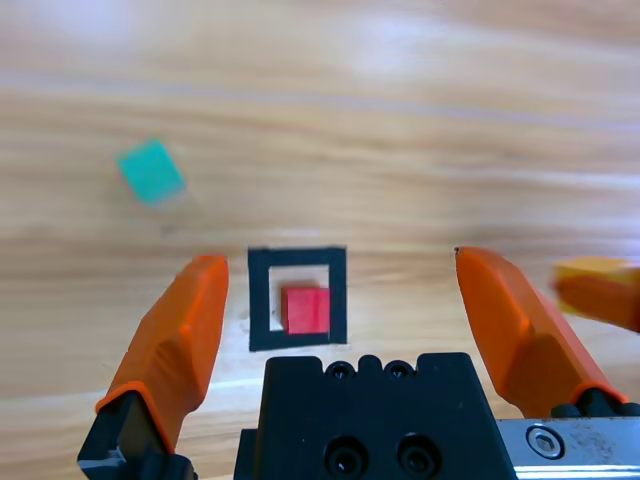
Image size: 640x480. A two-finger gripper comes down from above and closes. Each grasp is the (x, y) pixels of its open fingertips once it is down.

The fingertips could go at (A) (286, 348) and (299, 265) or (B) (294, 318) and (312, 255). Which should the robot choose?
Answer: A

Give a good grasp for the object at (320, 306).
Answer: [[271, 307], [332, 306]]

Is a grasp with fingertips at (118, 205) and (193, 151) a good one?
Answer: Yes

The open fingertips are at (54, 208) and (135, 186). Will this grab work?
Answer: No

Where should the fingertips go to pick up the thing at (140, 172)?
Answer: [[125, 193], [186, 162]]

